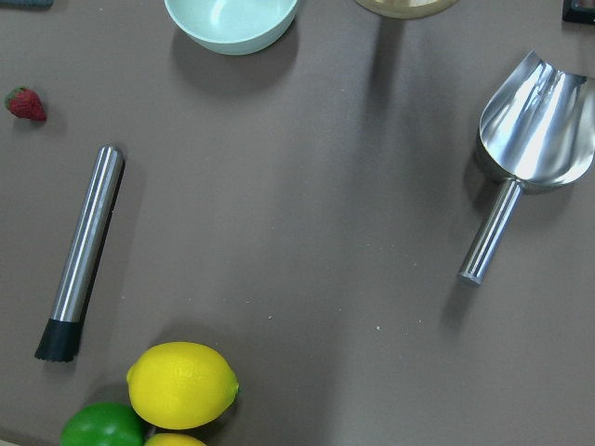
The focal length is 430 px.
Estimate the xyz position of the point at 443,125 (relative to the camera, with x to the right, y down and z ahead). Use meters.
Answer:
(0.139, -0.091, 0.410)

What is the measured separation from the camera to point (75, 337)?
39.4 cm

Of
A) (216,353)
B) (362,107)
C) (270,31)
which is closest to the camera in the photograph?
(216,353)

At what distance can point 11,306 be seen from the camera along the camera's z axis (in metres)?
0.416

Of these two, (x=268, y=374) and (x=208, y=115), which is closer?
(x=268, y=374)

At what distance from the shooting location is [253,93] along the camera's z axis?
0.437 m

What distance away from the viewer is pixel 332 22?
1.458 ft

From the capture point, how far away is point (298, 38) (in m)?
0.444

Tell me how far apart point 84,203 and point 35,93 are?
138mm

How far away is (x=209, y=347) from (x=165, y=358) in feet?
0.127

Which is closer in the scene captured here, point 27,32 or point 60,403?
point 60,403

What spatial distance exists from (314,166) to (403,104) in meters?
0.106

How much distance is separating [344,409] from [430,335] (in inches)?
3.84

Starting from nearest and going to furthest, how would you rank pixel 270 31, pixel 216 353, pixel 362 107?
1. pixel 216 353
2. pixel 270 31
3. pixel 362 107

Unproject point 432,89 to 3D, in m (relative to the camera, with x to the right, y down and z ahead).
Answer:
(0.131, -0.129, 0.419)

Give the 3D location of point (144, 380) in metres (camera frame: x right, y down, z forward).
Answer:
(-0.119, 0.123, 0.333)

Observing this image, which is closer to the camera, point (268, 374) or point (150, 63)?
point (268, 374)

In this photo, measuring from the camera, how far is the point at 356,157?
0.412m

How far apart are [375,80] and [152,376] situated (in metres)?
0.335

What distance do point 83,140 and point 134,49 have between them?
11.2 cm

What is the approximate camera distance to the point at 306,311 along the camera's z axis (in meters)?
0.387

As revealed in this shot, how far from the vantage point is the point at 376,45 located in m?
0.434

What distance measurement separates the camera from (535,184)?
1.151ft
